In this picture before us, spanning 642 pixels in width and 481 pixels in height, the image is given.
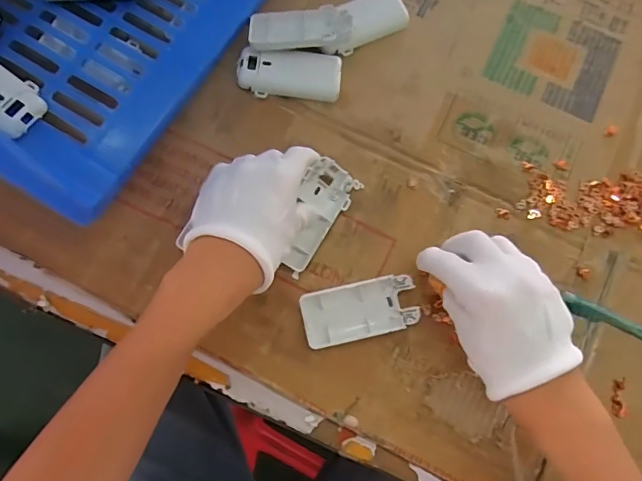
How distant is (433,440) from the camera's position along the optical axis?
1.237 feet

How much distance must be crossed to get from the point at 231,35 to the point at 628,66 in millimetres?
384

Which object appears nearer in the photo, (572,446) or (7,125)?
(572,446)

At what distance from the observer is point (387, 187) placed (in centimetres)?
41.9

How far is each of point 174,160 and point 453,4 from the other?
314 millimetres

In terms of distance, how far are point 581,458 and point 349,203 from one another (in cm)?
24.6

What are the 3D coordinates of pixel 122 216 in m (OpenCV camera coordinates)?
(-0.171, -0.021, 0.398)

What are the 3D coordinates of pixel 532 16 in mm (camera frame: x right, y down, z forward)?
(212, -225, 457)

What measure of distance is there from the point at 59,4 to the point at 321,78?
242 millimetres

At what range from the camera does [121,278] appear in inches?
15.33

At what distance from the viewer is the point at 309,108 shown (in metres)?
0.432

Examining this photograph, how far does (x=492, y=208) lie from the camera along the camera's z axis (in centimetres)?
41.6

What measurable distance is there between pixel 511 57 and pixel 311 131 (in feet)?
0.690

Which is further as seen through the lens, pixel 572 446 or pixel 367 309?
pixel 367 309

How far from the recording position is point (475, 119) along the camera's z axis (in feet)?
1.421

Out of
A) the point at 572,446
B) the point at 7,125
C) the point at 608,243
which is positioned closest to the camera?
the point at 572,446

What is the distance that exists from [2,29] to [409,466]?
0.503 meters

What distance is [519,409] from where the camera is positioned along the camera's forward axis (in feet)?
0.996

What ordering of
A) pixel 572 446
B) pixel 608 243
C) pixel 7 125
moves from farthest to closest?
pixel 608 243 → pixel 7 125 → pixel 572 446

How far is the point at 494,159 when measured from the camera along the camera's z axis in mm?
425

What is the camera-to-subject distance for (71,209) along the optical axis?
348 mm

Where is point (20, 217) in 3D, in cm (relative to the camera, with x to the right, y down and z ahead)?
(-25.7, -2.0, 39.6)

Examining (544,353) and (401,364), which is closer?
(544,353)
